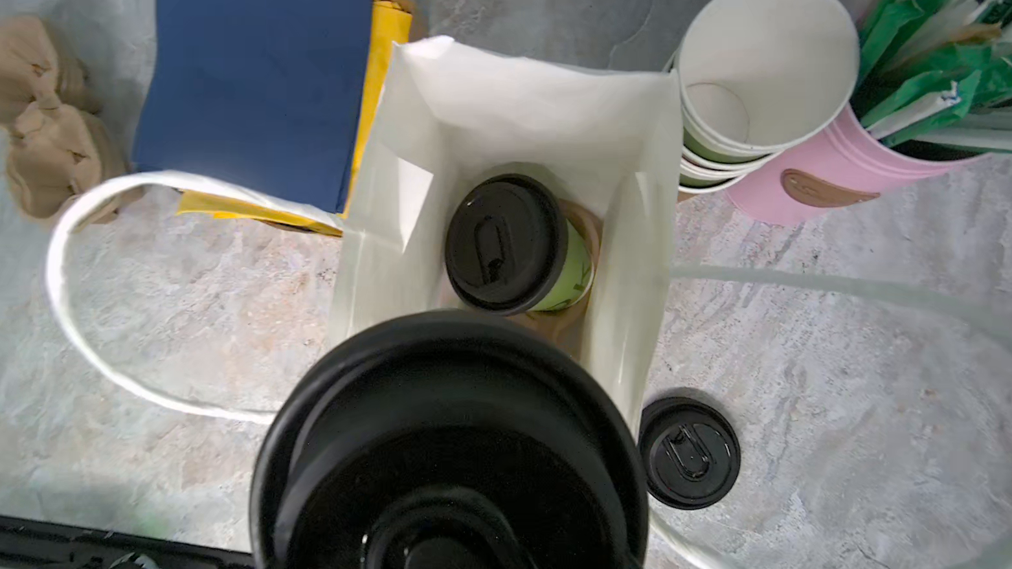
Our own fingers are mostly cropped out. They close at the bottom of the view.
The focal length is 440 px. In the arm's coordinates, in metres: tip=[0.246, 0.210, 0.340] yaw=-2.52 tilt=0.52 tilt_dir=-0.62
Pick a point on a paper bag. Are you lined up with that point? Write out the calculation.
Paper bag: pixel (477, 115)
Spot straight below the gripper: (444, 565)
Offset right in the picture ≈ -0.005 m, ignoring height (the point only appears right of the landing spot because of the viewpoint)
Offset up in the picture ≈ 0.143 m
Picture right, in the arm's axes = (cos(yaw), sin(yaw)) = (cos(-2.52), sin(-2.52)) = (-0.813, -0.582)
Picture up, in the arm's axes = (-sin(yaw), cos(yaw)) = (0.582, -0.813)
Move = offset right × picture right + offset up × picture up = -0.005 × (-0.813, -0.582) + 0.143 × (0.582, -0.813) = (0.087, -0.113) m
New position = tip + move = (0.246, 0.210) + (0.087, -0.113) = (0.333, 0.097) m
Length of the move = √(0.087² + (-0.113)²) = 0.143 m
Lined up (within 0.02 m)? 0.143 ≥ 0.02, so no
